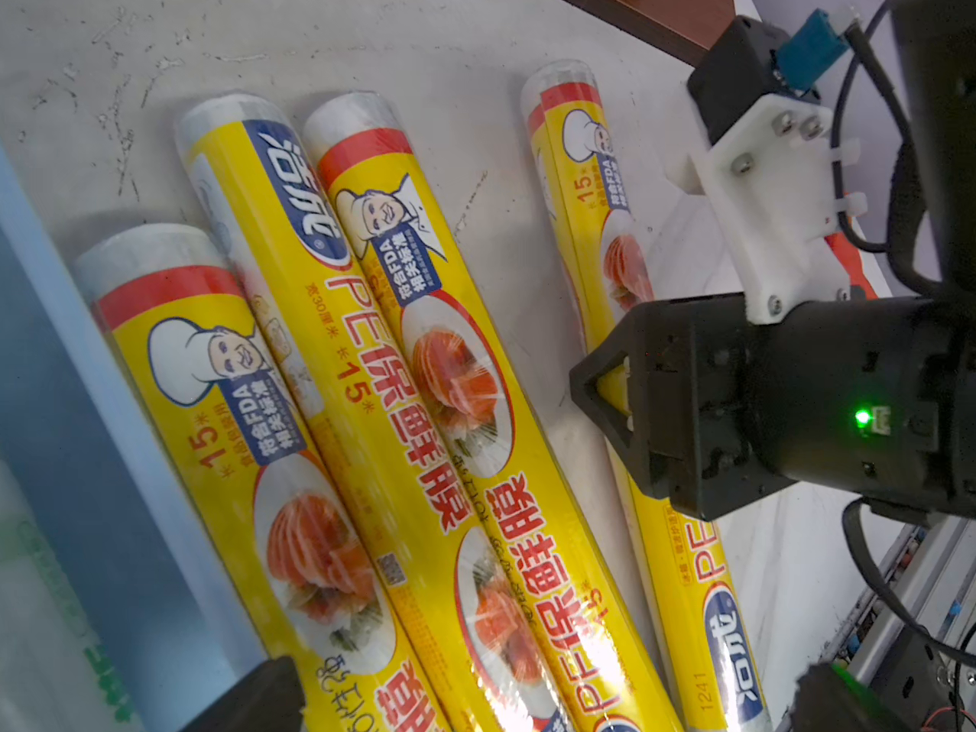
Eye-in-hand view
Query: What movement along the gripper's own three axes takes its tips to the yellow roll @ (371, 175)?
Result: Move 7.0 cm left, 7.1 cm up and 14.8 cm forward.
